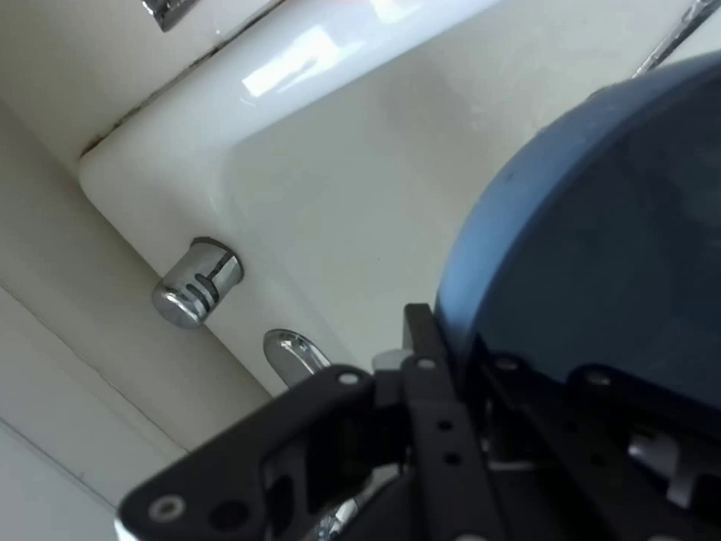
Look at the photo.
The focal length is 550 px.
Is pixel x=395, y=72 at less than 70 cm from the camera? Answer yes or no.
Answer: Yes.
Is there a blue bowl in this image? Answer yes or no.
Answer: Yes.
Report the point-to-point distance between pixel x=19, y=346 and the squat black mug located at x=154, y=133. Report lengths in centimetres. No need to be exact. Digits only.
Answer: Not in frame.
